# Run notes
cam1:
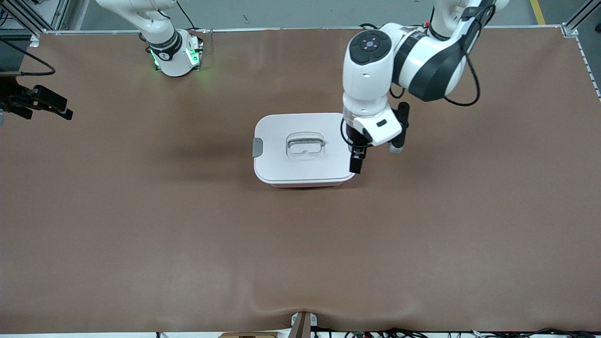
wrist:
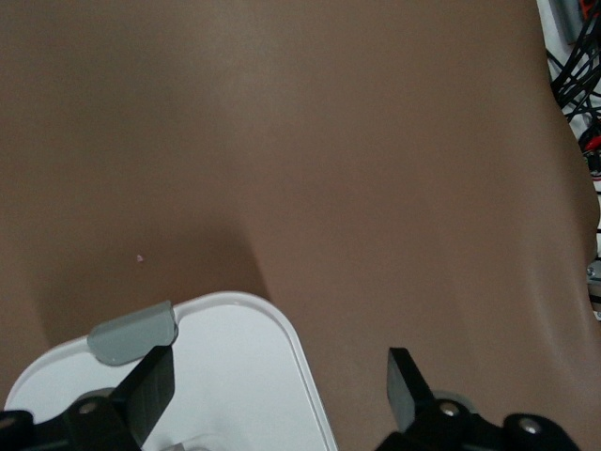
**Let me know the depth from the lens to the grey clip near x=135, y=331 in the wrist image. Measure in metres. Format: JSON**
{"result_m": 0.274}

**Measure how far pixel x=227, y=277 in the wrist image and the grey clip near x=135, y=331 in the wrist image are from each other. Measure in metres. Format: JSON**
{"result_m": 0.171}

